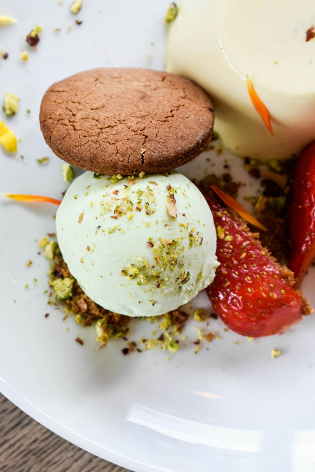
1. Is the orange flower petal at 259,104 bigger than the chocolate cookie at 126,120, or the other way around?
The chocolate cookie, in real size.
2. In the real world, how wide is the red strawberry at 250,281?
Close to 2.7 centimetres.
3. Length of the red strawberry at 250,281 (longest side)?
around 5.0 centimetres
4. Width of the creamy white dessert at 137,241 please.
4.9 centimetres
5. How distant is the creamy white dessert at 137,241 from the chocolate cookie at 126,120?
The distance is about 3.6 centimetres.
